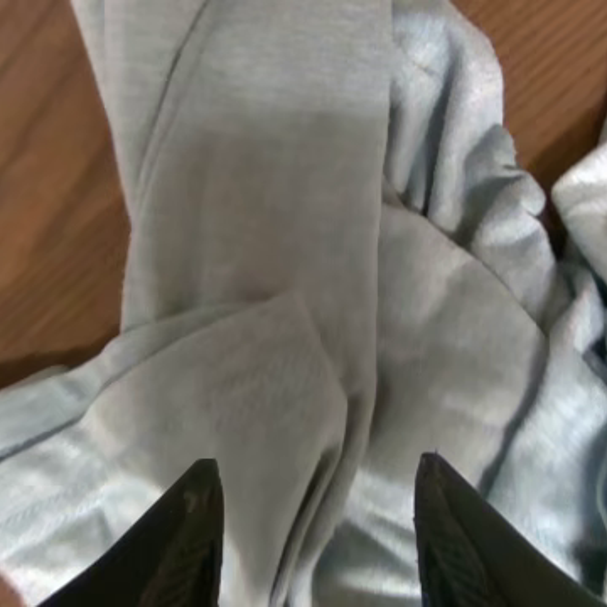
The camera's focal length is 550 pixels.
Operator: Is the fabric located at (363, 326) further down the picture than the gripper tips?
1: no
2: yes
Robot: 1
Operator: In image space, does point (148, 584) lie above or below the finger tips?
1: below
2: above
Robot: 1
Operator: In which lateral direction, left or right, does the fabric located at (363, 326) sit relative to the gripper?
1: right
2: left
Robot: 1
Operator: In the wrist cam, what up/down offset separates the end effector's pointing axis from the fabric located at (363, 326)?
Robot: up 11 millimeters
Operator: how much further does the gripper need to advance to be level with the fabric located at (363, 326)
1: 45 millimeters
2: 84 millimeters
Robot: 1
